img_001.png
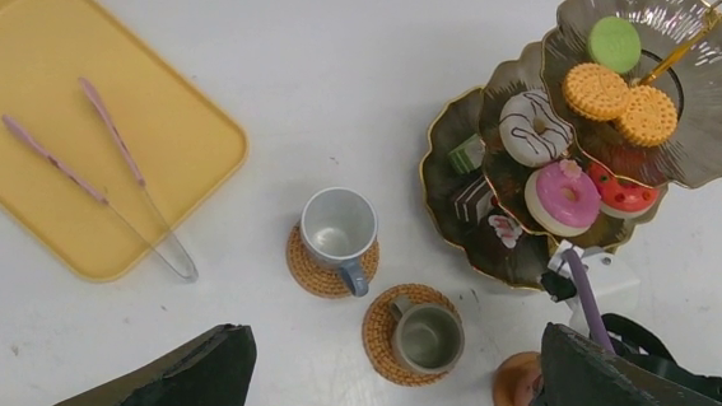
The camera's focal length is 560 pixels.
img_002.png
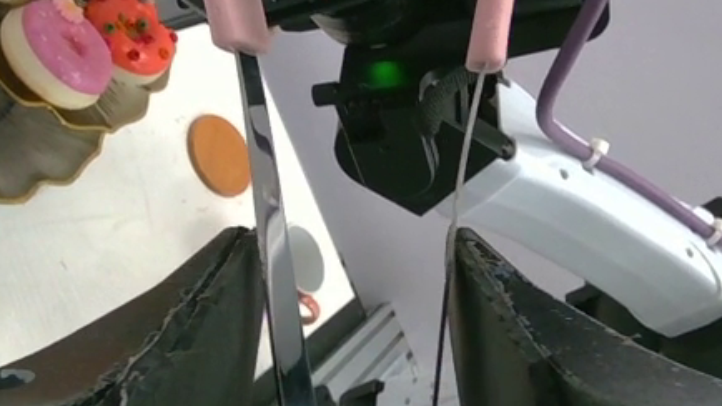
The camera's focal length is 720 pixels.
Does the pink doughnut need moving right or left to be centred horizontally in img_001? left
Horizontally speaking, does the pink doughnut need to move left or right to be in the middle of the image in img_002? right
